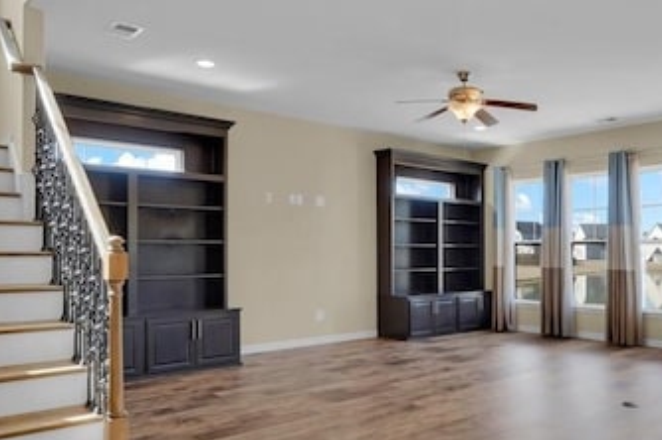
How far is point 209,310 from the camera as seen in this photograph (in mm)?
6182

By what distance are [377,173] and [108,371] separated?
558 centimetres

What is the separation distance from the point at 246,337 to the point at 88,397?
12.3ft

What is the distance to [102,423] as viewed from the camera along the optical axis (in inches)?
113

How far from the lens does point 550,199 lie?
765 centimetres

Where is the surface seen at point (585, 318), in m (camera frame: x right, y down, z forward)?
(3.45, 1.33, 7.37)

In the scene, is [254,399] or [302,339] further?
[302,339]

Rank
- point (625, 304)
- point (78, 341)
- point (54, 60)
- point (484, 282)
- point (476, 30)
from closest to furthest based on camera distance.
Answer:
point (78, 341) → point (476, 30) → point (54, 60) → point (625, 304) → point (484, 282)

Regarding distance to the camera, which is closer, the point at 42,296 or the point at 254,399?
the point at 42,296

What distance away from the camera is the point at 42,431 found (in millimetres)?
2771

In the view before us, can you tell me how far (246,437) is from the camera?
148 inches

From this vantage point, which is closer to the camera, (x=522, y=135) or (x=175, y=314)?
(x=175, y=314)

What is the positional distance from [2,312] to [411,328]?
4982 mm

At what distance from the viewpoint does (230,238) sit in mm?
6765

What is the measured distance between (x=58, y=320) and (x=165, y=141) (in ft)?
10.8

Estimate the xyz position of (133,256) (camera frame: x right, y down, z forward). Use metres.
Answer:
(-1.79, 0.36, 5.91)

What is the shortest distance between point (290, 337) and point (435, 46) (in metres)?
3.99

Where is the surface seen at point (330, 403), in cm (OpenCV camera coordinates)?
(2, 141, 449)

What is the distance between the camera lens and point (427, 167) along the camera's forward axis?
806 cm

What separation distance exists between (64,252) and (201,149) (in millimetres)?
3171

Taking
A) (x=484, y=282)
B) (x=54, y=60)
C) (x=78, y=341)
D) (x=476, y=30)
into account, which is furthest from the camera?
(x=484, y=282)

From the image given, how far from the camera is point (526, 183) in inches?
328

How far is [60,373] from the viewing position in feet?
9.98
